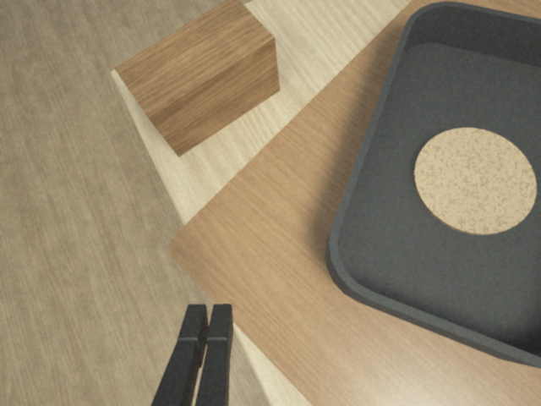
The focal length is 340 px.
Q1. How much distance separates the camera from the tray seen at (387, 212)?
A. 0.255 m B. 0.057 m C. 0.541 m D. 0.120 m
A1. A. 0.255 m

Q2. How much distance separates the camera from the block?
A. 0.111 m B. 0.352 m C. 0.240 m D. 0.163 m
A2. C. 0.240 m

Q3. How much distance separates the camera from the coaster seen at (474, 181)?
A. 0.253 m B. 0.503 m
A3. A. 0.253 m

